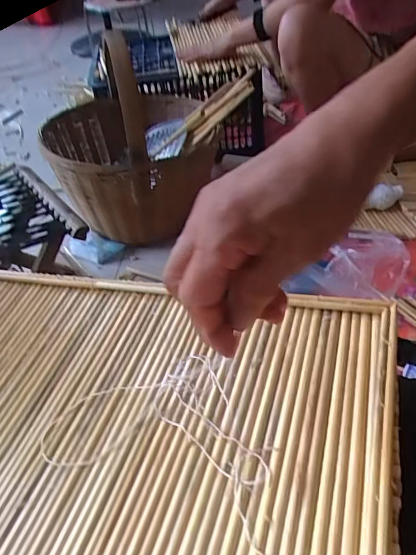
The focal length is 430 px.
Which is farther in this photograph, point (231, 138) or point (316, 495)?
point (231, 138)

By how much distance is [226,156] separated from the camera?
1.169 meters

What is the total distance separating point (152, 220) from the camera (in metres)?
0.955

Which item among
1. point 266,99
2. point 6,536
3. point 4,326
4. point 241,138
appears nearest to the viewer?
point 6,536

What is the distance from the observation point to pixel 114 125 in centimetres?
102.7

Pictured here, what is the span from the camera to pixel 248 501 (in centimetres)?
23.8

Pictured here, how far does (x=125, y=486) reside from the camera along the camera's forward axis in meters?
0.267

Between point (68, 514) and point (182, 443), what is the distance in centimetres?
8.0

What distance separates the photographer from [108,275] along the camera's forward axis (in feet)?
3.211

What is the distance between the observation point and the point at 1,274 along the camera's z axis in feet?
1.481

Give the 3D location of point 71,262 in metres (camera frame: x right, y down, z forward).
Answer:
(-0.304, -0.032, 0.965)

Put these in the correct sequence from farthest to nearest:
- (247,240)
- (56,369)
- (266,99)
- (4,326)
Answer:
(266,99) → (4,326) → (56,369) → (247,240)

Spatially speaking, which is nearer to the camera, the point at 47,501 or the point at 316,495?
the point at 316,495

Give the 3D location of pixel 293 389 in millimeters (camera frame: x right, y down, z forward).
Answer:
(57, 75, 290)

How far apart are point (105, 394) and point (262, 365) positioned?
0.380 ft

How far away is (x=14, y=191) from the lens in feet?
2.600

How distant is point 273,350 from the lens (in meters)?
0.316

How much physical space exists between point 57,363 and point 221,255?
223 mm

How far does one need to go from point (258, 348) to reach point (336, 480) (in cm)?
10.5

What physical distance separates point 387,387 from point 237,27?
3.396 feet

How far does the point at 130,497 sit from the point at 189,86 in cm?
108.9

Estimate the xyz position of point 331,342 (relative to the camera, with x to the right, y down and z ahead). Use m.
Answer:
(0.089, 0.047, 0.312)

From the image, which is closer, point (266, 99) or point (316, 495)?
point (316, 495)
